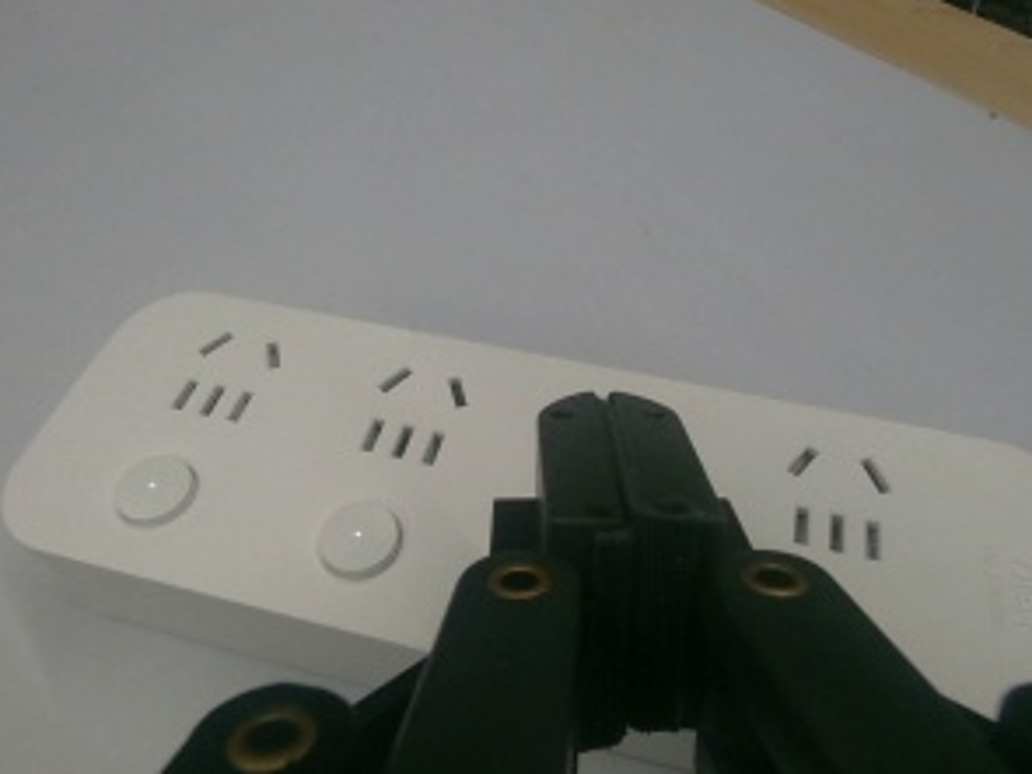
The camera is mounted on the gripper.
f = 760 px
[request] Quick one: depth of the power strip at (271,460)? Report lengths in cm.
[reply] 14.9 cm.
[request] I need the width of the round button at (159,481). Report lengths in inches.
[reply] 0.6 in.
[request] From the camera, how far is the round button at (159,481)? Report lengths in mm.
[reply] 145 mm.
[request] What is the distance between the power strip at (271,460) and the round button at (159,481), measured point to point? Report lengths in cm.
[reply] 2.1 cm.
